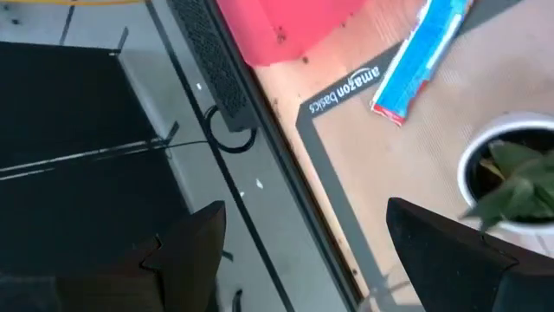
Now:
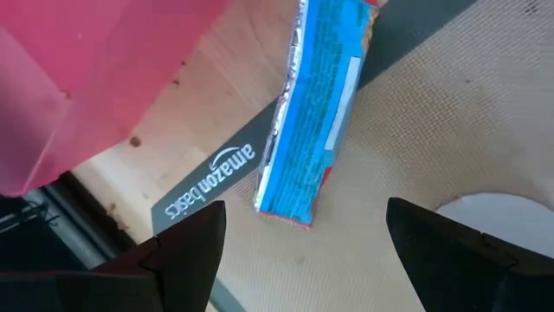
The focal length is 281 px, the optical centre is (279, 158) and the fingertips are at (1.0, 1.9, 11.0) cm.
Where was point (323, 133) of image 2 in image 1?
[427, 57]
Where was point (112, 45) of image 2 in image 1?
out of view
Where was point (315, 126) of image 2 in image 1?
[424, 51]
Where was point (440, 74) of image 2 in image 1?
[507, 32]
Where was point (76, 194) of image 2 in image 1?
[259, 90]
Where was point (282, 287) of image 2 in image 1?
[370, 165]
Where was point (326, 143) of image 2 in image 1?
[428, 63]
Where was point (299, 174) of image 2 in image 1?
[407, 80]
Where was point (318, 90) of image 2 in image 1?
[432, 31]
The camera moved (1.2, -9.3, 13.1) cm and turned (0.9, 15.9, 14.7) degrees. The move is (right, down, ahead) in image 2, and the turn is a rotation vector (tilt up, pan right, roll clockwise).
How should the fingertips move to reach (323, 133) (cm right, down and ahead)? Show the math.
Same point in image 1: (427, 57)
Lens distortion: small
With the camera's turn undone = (427, 57) rotated by (-0.9, -15.9, -14.7) degrees = (312, 49)
Parallax in y = 49 − 133 = -84 px
Pixels from centre = 49 − 158 = -109 px
Depth = (focal length × move down − pixels from centre × move ahead) / parallax = (281 × (-9.3) − (-109) × 13.1) / (-84) = (-2613.3 − (-1427.9)) / (-84) = -1185.4 / (-84) = 14.1 cm
Right of the camera = (x − centre x) × depth / focal length = (323 − 279) × 14.1 / 281 = 2.2 cm
Down from the camera = (y − centre y) × depth / focal length = (133 − 158) × 14.1 / 281 = -1.3 cm
From the fingertips = (right, down, depth) − fingertips = (2.2, -1.3, 14.1) − (1.0, 1.9, 11.0) = (1.2, -3.2, 3.1) cm
Between the fingers? no
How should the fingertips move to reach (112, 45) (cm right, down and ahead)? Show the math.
Same point in image 1: out of view, so can't triangulate
Depth by eye ≈ 10.6 cm
Right of the camera = (x − centre x) × depth / focal length = (112 − 279) × 10.6 / 281 = -6.3 cm
Down from the camera = (y − centre y) × depth / focal length = (45 − 158) × 10.6 / 281 = -4.3 cm
From the fingertips = (right, down, depth) − fingertips = (-6.3, -4.3, 10.6) − (1.0, 1.9, 11.0) = (-7.3, -6.2, -0.4) cm
Between the fingers? no
